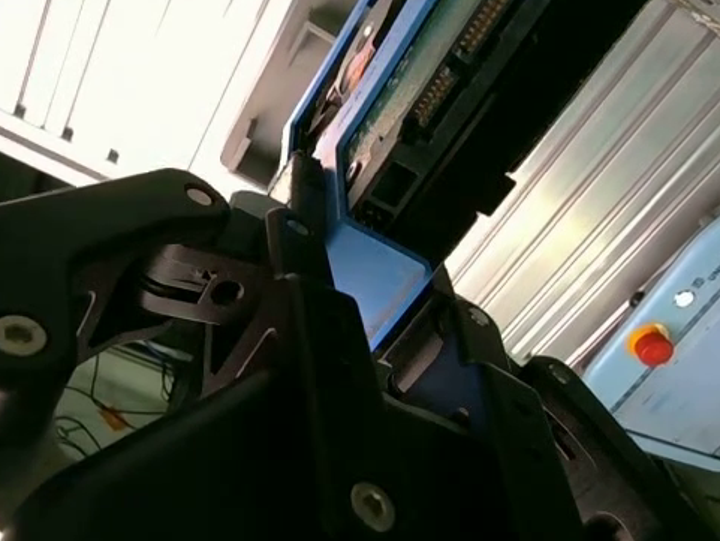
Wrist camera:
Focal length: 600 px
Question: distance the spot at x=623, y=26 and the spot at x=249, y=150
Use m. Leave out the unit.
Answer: 0.382

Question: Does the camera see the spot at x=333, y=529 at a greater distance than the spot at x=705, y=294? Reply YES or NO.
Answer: NO

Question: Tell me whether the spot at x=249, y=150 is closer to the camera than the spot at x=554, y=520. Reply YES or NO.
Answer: NO

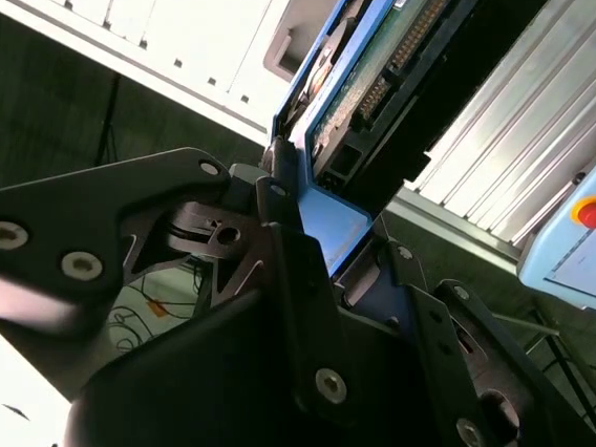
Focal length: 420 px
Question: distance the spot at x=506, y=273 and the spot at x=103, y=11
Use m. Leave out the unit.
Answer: 1.563

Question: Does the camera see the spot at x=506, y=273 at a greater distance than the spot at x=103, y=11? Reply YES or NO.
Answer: YES

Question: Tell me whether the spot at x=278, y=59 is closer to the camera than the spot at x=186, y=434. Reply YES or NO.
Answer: NO

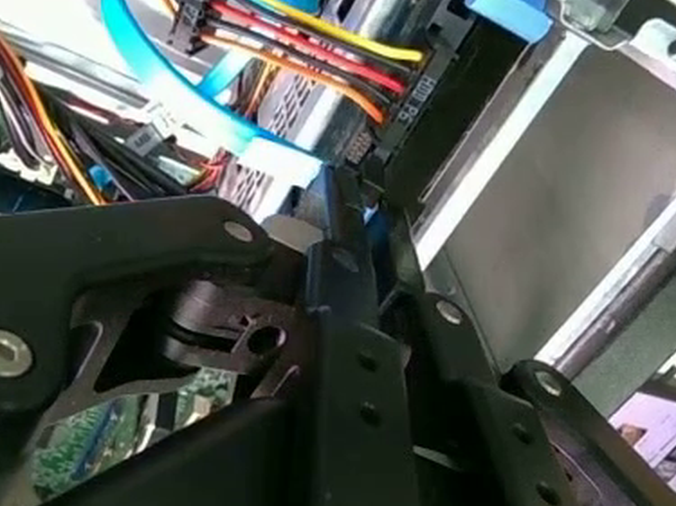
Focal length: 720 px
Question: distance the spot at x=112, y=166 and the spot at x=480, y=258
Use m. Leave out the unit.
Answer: 0.139

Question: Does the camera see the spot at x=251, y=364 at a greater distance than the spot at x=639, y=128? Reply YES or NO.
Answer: NO

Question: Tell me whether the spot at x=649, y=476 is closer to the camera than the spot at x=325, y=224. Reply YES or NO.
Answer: YES

